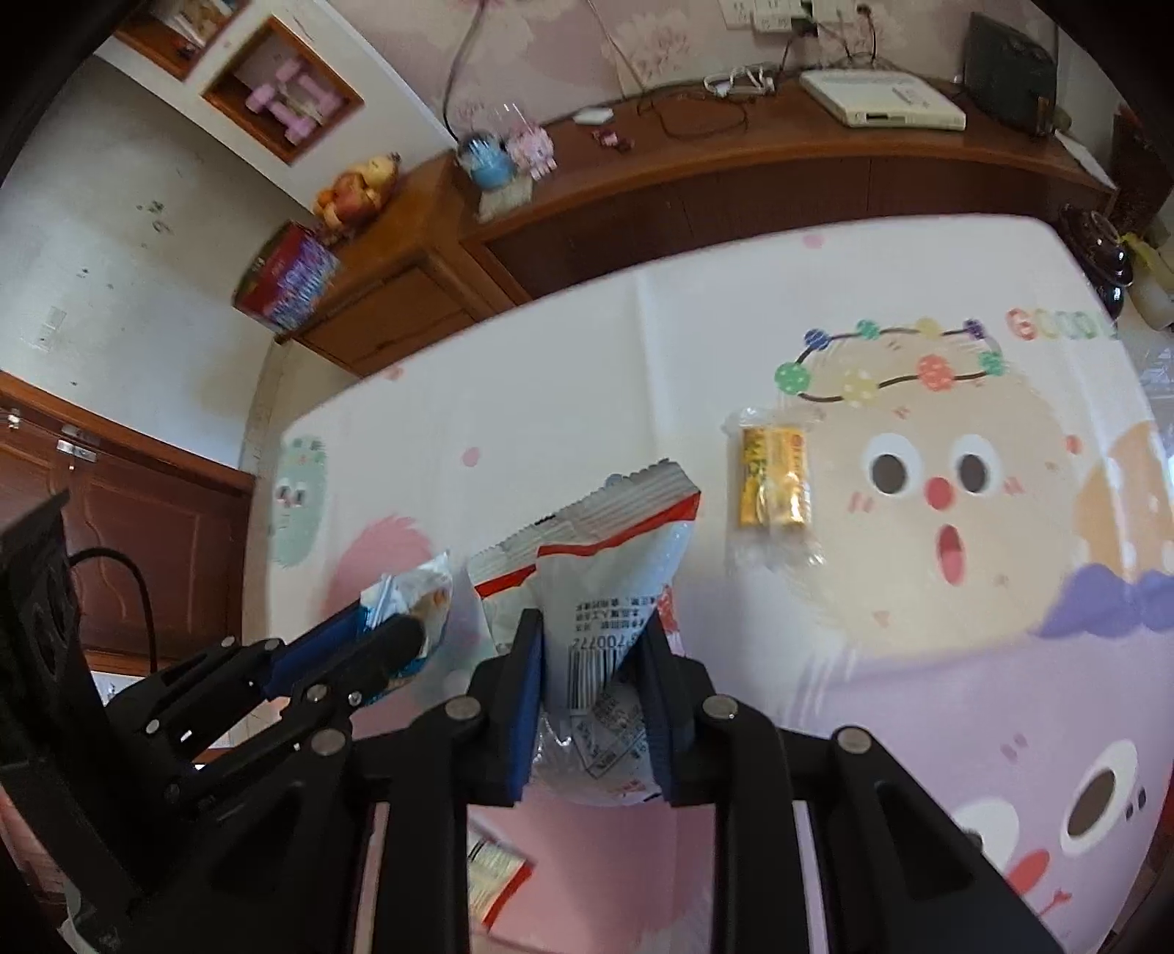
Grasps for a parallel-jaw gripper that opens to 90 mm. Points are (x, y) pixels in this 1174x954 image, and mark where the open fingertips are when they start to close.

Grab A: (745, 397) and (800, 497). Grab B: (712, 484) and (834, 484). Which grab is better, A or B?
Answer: B

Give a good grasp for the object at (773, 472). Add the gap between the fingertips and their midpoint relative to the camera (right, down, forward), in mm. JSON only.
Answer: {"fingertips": [[720, 484], [828, 479]], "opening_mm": 48, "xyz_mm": [79, -10, 179]}

